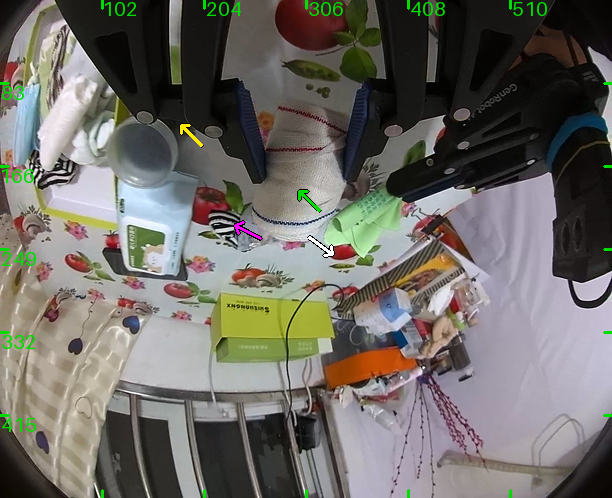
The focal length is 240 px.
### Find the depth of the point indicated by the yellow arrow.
approximately 7.7 inches

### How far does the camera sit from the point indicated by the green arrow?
approximately 4.5 inches

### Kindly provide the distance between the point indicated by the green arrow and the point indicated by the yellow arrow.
approximately 6.8 inches

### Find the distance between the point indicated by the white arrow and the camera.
approximately 16.4 inches

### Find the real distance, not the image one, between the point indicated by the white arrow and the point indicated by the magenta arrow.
approximately 7.6 inches

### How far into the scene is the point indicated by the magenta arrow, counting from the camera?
approximately 11.4 inches

